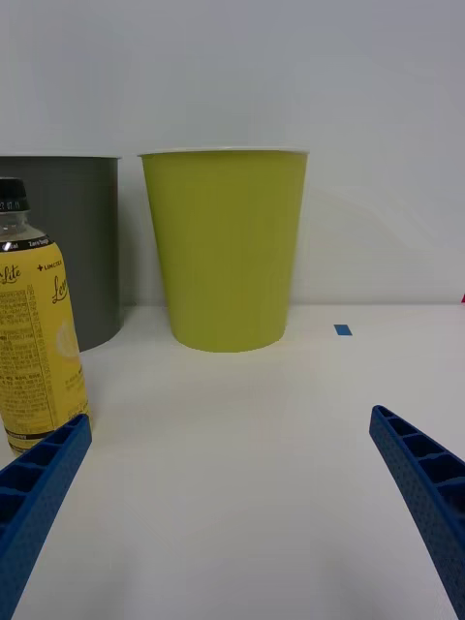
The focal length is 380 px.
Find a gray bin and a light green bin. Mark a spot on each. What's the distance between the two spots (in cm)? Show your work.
Gray bin: at (79, 205), depth ≈ 41.1 cm
Light green bin: at (227, 242), depth ≈ 41.1 cm
Difference in the image plane ≈ 16.5 cm
Depth difference = 41.1 − 41.1 = 0.0 cm
Straight-line distance = √(difference in the image plane² + depth difference²) = √(16.5² + 0.0²) = 16.5 cm
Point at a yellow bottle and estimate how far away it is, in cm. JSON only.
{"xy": [41, 371], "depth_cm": 26.5}
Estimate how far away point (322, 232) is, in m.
0.588
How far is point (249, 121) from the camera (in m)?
0.530
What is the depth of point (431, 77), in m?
0.503
